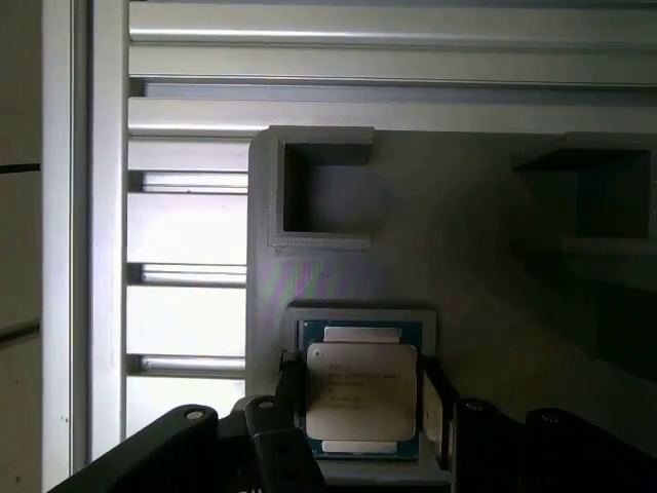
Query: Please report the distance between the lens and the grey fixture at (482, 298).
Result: Around 16.5 centimeters.
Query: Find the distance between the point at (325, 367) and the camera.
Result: Close to 15.5 centimeters.
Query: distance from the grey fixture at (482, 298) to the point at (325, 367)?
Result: Close to 6.9 centimeters.
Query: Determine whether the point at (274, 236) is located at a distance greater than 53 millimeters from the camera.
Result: Yes.
